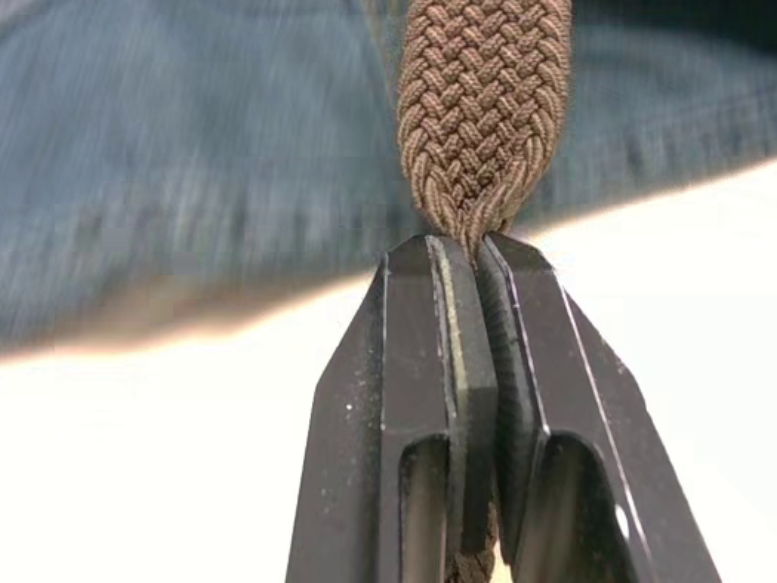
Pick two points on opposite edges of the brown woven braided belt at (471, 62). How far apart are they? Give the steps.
True size ≈ 2.8 cm
Edges: (402, 59), (566, 68)
Size in pixels = √((566 - 402)² + (68 - 59)²) = 164 px
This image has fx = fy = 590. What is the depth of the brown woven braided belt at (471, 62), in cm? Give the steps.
Depth = focal length · true size / size in pixels = 590 · 2.8 / 164 = 10.1 cm
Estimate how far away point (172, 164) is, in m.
0.128
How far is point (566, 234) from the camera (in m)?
0.160
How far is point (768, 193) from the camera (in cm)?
18.0
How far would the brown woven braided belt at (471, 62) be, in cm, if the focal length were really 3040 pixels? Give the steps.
Depth = focal length · true size / size in pixels = 3040 · 2.8 / 164 = 51.9 cm
